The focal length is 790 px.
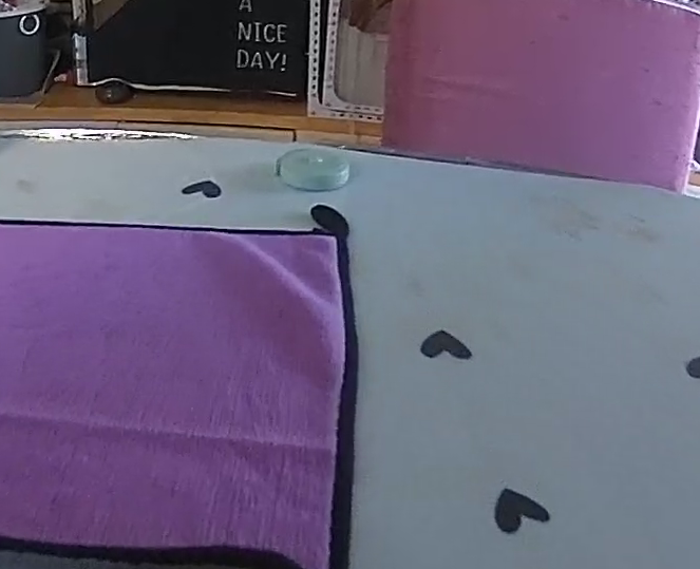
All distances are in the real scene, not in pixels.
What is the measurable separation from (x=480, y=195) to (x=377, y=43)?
57.00 inches

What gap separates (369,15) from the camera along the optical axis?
1867 millimetres

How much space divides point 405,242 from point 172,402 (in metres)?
0.215

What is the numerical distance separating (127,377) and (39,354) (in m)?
0.052

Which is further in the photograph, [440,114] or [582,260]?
[440,114]

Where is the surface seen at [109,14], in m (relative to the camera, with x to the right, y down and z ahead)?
(-0.639, -0.770, 2.026)

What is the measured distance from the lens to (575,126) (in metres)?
1.789

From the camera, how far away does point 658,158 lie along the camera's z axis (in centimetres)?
183.8

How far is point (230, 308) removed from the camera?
16.63 inches

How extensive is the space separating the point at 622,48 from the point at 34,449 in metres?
1.717

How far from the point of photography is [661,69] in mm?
1737

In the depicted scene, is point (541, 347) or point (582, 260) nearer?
point (541, 347)

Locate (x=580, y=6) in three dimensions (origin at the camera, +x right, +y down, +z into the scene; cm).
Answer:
(53.3, -64.1, 166.8)

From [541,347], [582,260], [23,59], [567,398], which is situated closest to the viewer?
[567,398]

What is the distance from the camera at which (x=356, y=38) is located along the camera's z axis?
1.942 metres

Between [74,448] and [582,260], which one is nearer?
[74,448]

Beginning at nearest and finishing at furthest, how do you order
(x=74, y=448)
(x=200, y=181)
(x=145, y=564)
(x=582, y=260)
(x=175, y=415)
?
1. (x=145, y=564)
2. (x=74, y=448)
3. (x=175, y=415)
4. (x=582, y=260)
5. (x=200, y=181)

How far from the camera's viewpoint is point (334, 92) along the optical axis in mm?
2054

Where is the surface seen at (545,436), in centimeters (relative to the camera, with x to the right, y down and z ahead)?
(9.6, 7.1, 36.9)

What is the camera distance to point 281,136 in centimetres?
207.3

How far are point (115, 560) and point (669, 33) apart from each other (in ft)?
5.940

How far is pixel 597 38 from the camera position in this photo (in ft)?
5.584

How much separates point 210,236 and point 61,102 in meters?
1.847
